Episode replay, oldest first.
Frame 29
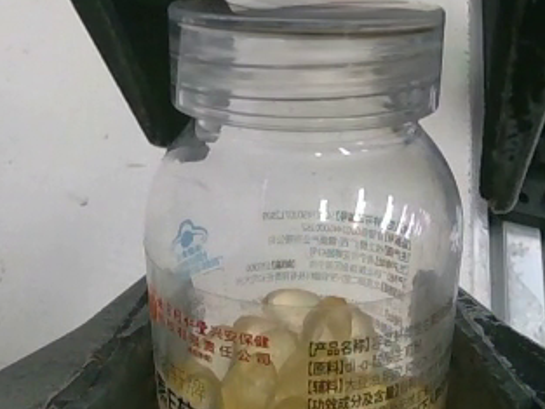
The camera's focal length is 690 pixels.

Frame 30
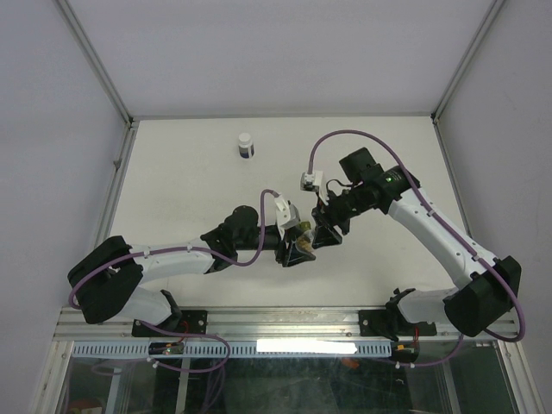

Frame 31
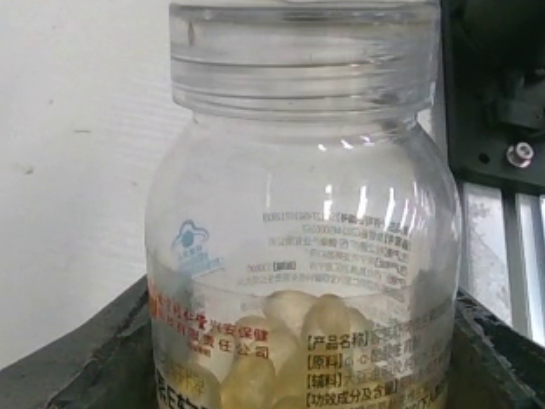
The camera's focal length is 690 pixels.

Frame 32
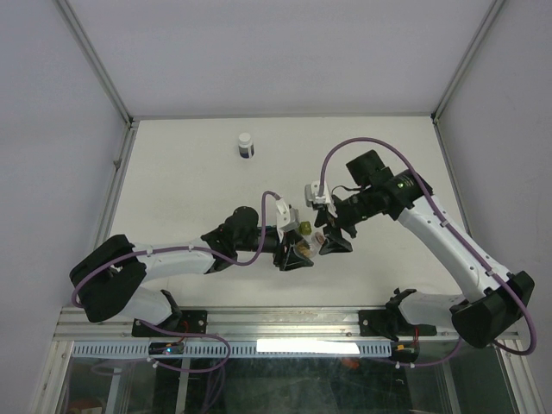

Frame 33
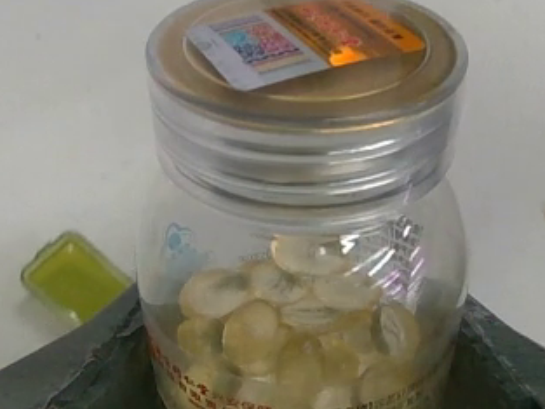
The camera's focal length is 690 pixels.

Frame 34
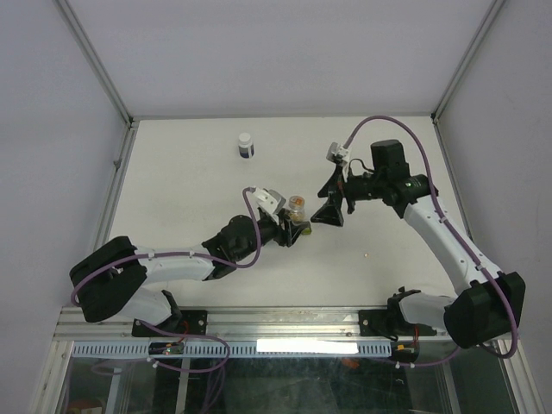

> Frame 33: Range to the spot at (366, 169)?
7.3 centimetres.
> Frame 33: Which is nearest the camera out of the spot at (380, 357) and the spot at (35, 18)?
The spot at (380, 357).
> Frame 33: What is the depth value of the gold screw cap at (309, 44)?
7.9 centimetres.
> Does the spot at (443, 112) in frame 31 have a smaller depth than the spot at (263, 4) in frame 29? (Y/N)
N.
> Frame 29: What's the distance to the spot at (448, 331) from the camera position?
10.6 centimetres.
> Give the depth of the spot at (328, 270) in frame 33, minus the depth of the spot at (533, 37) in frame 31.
-26.5 centimetres.
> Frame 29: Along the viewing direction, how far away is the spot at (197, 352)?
9.7 centimetres.
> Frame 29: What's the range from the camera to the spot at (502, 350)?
9.6 centimetres.
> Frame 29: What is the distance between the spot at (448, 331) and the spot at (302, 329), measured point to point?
2.8 centimetres.
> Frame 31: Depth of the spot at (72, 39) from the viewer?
32.7 centimetres.
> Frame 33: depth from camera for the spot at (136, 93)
34.9 centimetres.
